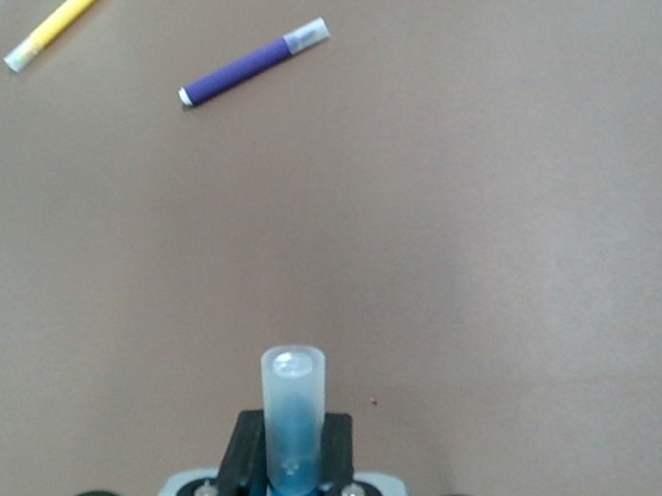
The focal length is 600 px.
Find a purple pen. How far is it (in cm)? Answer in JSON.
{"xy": [202, 90], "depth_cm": 48.3}
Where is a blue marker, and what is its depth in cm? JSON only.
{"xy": [292, 369], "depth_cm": 14.1}
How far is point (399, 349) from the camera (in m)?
0.34
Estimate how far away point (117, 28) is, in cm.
57.9
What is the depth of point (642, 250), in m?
0.33
